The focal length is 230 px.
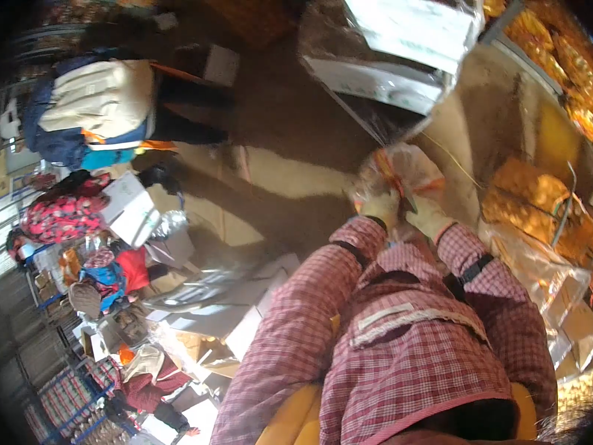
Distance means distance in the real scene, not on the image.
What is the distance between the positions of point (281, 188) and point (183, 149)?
0.853m

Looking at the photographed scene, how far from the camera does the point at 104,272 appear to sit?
1101 millimetres

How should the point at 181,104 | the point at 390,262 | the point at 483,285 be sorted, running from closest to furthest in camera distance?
the point at 483,285 → the point at 390,262 → the point at 181,104

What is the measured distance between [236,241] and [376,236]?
1.224 m

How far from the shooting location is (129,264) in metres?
1.451

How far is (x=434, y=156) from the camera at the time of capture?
0.911 metres

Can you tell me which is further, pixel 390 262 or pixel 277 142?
pixel 277 142

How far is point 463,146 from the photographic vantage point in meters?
0.824

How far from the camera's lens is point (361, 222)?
44.0 centimetres

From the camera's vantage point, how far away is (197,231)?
1617 millimetres

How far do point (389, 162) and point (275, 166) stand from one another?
81.0 centimetres

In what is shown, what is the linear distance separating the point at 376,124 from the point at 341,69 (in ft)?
0.918

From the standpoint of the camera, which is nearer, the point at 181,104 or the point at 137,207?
the point at 181,104

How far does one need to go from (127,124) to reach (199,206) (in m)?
1.067

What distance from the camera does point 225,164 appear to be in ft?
4.501

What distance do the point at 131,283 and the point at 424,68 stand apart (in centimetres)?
211.6

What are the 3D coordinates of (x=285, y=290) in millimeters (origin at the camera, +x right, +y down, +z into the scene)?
(-16, 97, 313)

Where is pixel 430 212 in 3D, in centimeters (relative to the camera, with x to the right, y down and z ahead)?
(29.0, -2.2, 43.0)

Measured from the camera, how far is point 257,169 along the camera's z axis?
4.300 feet

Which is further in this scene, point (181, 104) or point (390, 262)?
point (181, 104)

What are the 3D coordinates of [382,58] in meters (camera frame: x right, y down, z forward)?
(0.229, -0.443, 0.463)

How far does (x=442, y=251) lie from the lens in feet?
1.243

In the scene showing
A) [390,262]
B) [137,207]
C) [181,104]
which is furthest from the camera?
[137,207]
